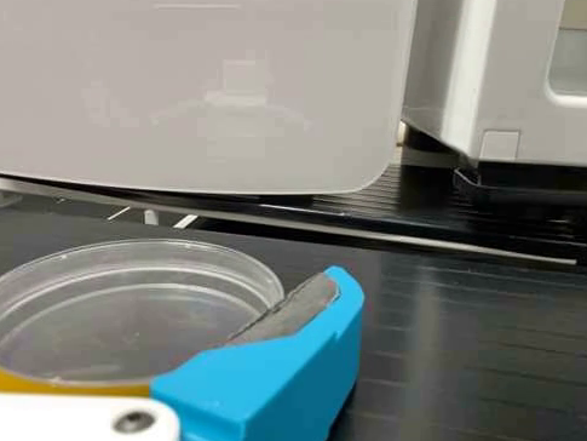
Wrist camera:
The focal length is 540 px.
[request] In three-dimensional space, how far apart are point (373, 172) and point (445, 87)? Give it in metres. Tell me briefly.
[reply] Around 0.067 m, point to point.
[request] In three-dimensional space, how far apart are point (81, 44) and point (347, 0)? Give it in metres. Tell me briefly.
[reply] Around 0.156 m, point to point.
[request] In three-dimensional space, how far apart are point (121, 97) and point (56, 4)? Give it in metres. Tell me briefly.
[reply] Around 0.061 m, point to point.
